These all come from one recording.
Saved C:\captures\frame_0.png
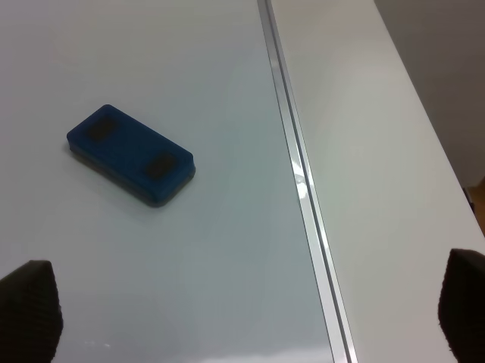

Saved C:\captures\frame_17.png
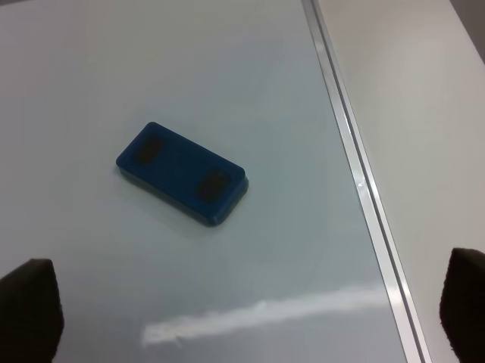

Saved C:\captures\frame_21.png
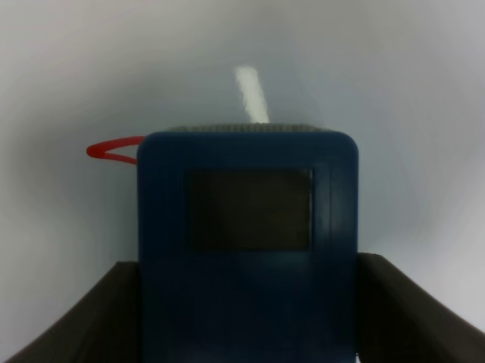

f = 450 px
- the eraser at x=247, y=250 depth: 111 millimetres
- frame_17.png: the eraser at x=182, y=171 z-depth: 395 millimetres
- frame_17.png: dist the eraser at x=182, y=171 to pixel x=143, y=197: 49 millimetres
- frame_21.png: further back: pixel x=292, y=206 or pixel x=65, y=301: Pixel x=65, y=301
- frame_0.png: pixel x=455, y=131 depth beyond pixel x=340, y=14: 410 millimetres
